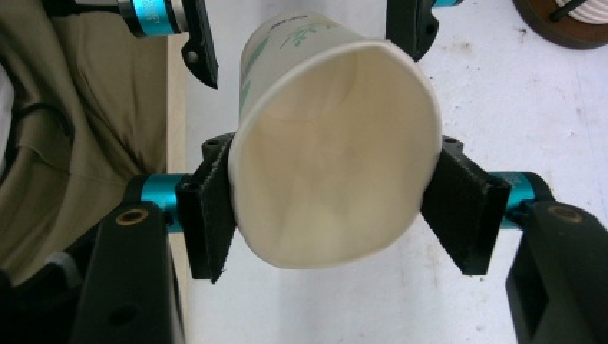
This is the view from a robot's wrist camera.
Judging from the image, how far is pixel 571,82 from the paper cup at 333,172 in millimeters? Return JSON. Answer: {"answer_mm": 244}
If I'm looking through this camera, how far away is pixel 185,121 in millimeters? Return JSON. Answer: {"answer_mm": 216}
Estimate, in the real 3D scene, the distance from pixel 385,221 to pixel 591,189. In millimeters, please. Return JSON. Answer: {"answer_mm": 226}
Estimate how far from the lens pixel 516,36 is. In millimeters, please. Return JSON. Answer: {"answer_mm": 243}
